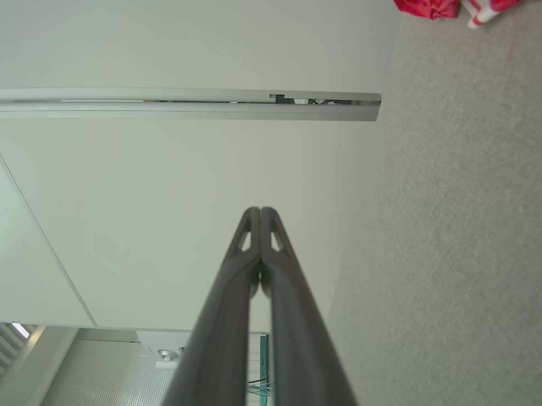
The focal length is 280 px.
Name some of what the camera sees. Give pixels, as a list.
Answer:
- garment [435, 7]

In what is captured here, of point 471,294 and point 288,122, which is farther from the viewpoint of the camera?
point 288,122

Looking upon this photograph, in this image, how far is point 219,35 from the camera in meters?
0.563

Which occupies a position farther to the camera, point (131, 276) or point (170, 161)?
point (131, 276)

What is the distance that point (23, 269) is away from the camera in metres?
0.966

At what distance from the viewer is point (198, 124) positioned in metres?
0.666

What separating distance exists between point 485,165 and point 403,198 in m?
0.103

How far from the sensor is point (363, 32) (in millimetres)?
565

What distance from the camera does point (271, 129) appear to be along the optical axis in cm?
67.6

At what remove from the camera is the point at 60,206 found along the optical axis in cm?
80.8

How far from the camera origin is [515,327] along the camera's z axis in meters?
0.152

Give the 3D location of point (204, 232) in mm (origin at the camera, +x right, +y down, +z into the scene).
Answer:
(-213, 92, 875)

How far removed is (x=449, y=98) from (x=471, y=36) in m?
0.042

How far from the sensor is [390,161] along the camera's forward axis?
1.018 ft

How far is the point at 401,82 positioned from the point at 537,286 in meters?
0.233

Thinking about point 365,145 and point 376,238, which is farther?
point 365,145

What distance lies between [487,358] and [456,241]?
0.245 ft

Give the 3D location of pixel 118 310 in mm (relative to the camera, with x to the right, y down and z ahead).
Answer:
(-634, 448, 1129)
